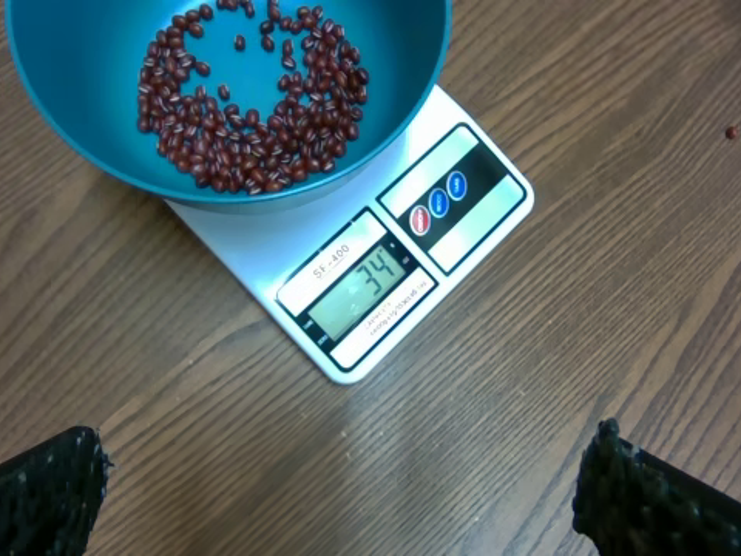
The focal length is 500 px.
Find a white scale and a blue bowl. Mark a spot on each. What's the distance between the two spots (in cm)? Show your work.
White scale: pixel (349, 263), depth ≈ 25.7 cm
Blue bowl: pixel (81, 39), depth ≈ 21.5 cm
Offset in the image plane ≈ 15.1 cm
Depth offset = 25.7 - 21.5 = 4.2 cm
Straight-line distance = sqrt(offset in the image plane^2 + depth offset^2) = sqrt(15.1^2 + 4.2^2) = 15.7 cm
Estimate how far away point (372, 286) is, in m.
0.26
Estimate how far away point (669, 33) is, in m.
0.32
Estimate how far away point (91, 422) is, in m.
0.25
